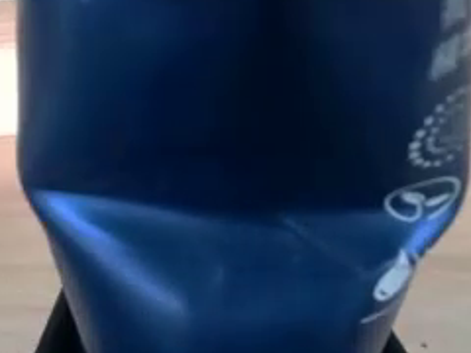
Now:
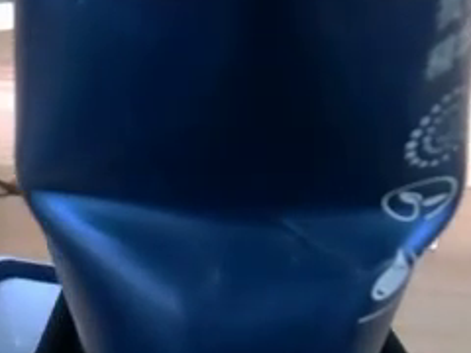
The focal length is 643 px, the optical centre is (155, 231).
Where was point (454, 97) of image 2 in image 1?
on the gripper
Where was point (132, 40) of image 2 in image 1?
on the gripper
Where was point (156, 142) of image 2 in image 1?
on the gripper
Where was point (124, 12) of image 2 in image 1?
on the gripper
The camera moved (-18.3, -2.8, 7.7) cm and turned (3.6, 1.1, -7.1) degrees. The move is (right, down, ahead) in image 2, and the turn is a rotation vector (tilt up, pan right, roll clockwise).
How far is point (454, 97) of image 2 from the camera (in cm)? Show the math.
Same point in image 1: it moves with the camera, so can't triangulate
Depth by eye ≈ 5.2 cm
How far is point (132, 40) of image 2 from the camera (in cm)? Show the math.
Same point in image 1: it moves with the camera, so can't triangulate
Depth by eye ≈ 5.0 cm
